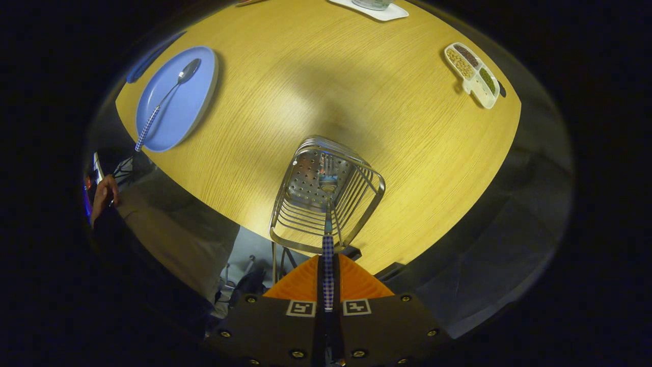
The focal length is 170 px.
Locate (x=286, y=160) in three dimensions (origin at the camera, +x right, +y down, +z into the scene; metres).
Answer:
(-0.058, -0.044, 0.210)

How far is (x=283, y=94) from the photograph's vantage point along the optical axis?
16.9 cm

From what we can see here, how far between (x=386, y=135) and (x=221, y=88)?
24.5 cm

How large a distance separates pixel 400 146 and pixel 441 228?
23.0 centimetres

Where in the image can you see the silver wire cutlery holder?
(322, 197)

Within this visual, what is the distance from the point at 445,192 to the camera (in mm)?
252

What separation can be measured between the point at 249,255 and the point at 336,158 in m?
1.220

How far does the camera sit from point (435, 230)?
0.293 metres

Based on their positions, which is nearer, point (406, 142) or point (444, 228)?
point (406, 142)

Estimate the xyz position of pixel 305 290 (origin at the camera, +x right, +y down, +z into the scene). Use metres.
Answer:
(-0.015, 0.070, 0.084)

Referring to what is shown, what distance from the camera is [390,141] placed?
20.7 centimetres

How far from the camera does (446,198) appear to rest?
258 mm

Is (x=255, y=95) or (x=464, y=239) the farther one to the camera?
(x=464, y=239)

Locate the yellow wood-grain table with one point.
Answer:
(326, 76)

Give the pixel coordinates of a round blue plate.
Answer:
[175,109]

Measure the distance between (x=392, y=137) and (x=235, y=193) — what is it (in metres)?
0.246

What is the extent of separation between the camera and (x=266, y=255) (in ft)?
3.553

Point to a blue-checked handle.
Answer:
[328,255]

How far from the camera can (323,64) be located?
0.500 ft

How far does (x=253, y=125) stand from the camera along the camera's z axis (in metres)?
0.184

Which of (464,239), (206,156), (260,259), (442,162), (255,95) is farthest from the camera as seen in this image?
(260,259)
